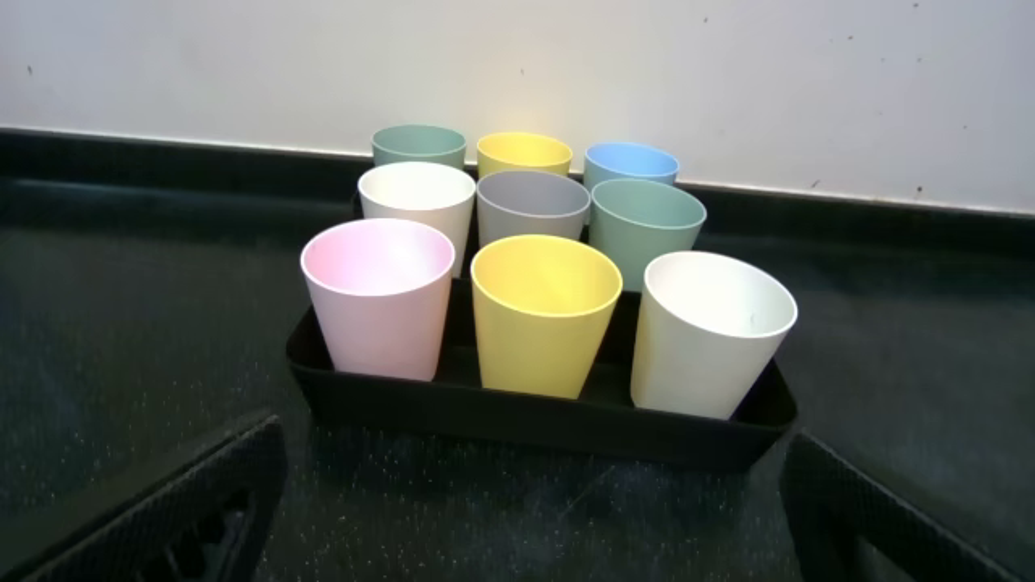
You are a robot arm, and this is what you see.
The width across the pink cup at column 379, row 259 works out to 3 inches.
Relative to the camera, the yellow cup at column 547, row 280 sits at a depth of 12 inches.
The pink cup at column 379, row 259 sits 12 inches from the camera.
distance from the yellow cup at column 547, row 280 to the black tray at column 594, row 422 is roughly 3 inches
